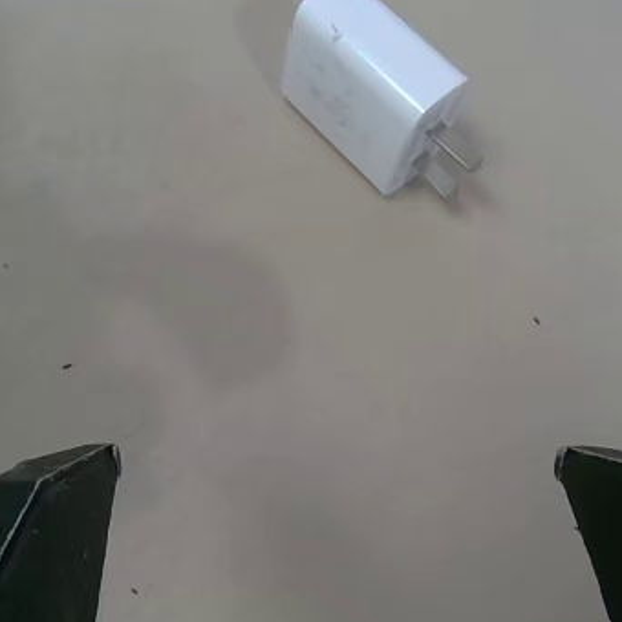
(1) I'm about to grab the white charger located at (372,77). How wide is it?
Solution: 1.5 in
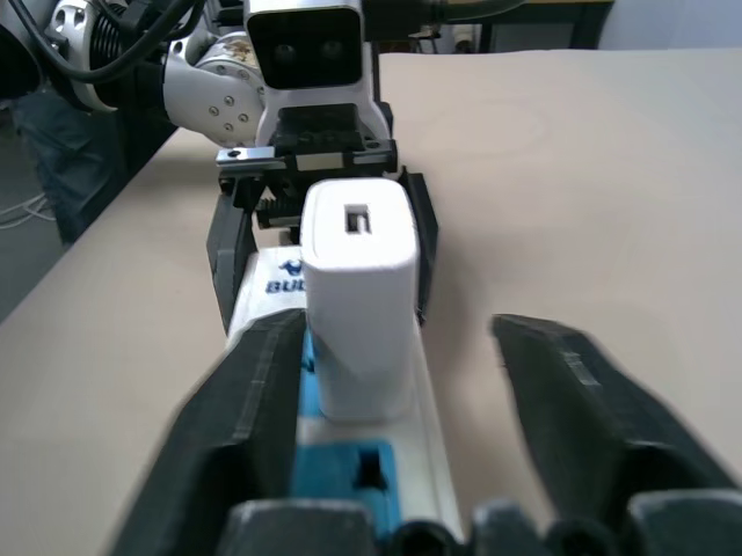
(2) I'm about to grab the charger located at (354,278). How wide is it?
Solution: 1.0 in
